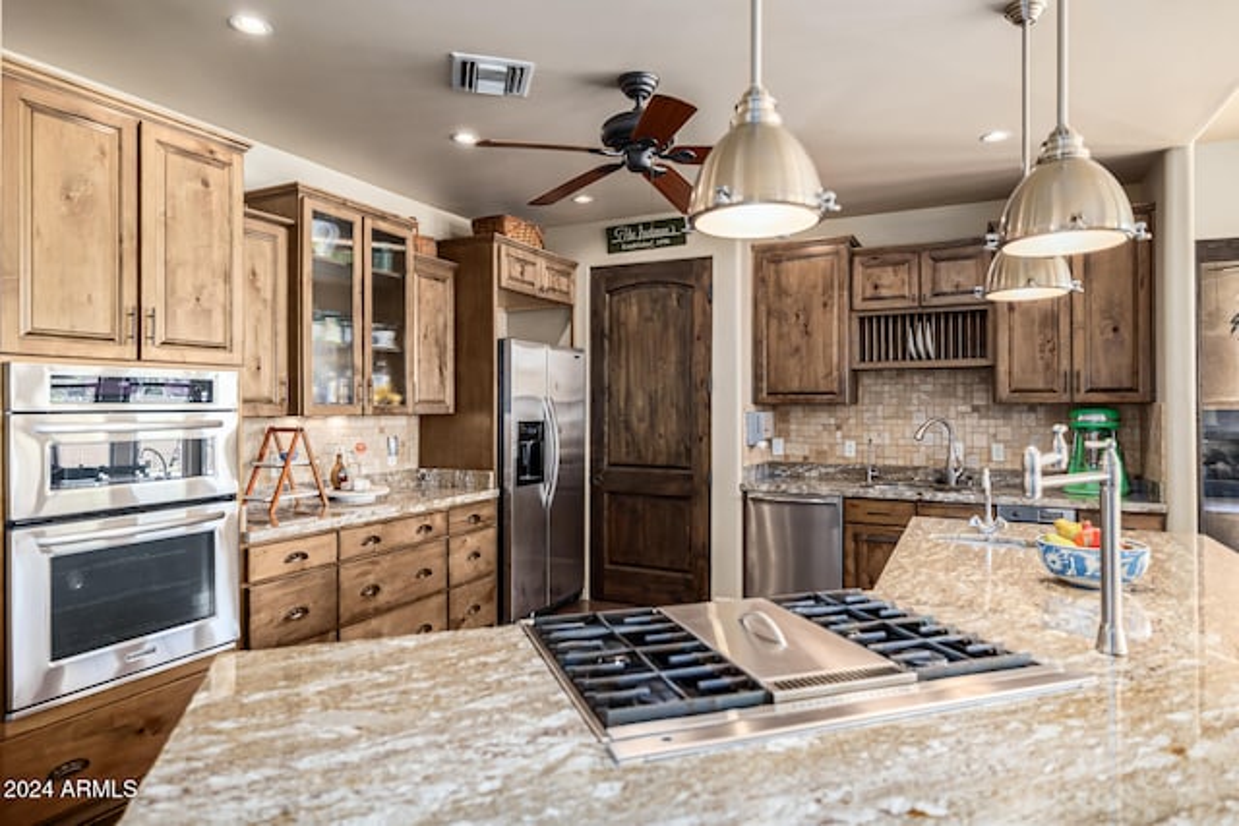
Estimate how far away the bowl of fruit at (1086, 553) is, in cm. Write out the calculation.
Endpoints: (1037, 539), (1143, 575)
Real size ≈ 30.1 cm
Size in the image = sqrt((1143 - 1037)^2 + (575 - 539)^2) = 112 px
Focal length ≈ 740 px
Depth = focal length * real size / size in the image = 740 * 30.1 / 112 = 198.9 cm
